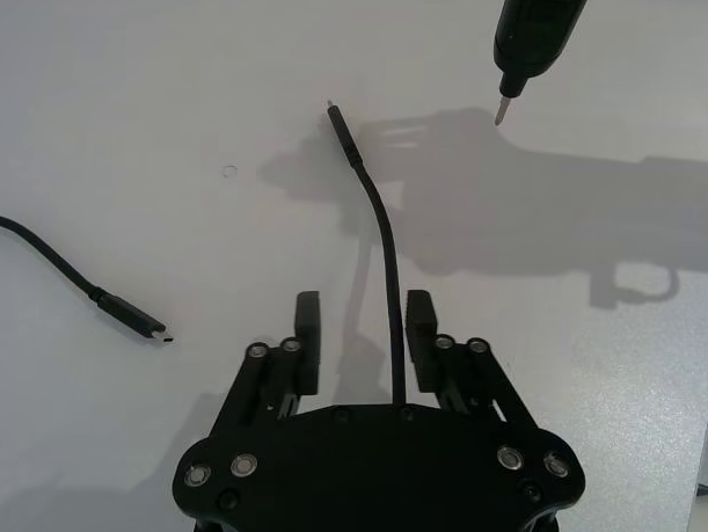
### How far off is pixel 482,257 from pixel 256,188? I need it in meters.
Roughly 0.129 m.

### Work out whether pixel 256,188 or pixel 640,390 is the more distant one.
Pixel 256,188.

### In this image, is pixel 5,379 over 0.1 m away from the camera?
Yes.

### How far is pixel 482,257 from me, looking through this camera? I need it in meters.
Roughly 0.239 m.

### I need the actual distance from pixel 447,278 to pixel 167,270, not the on-screen one. I need it in meters.
Roughly 0.139 m.

### I need the actual distance from pixel 513,255 to pixel 640,390, not the on-screen one. I need it in meters.
Roughly 0.084 m.

### Pixel 167,270 is less than 0.15 m from camera, true?
No.

